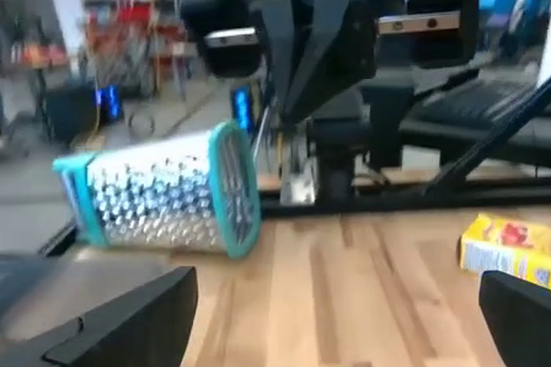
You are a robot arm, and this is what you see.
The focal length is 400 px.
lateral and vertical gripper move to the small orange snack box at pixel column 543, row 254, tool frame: right: 22.5 cm / down: 11.5 cm
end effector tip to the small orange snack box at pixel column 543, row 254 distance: 36.2 cm
